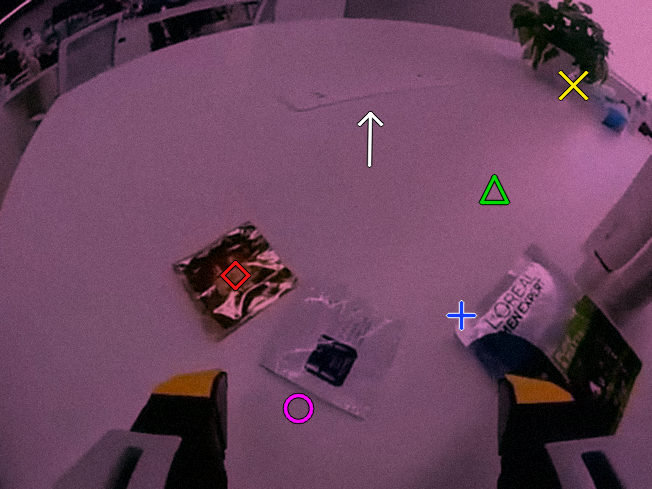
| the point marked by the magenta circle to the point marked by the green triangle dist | 9.6 inches |
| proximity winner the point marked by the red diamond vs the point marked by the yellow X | the point marked by the red diamond |
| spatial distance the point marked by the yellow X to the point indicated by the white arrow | 35.6 inches |
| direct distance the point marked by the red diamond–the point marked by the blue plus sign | 5.6 inches |
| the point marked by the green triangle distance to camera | 9.5 inches |
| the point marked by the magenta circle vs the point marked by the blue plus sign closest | the point marked by the magenta circle |
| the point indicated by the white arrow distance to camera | 12.2 inches |
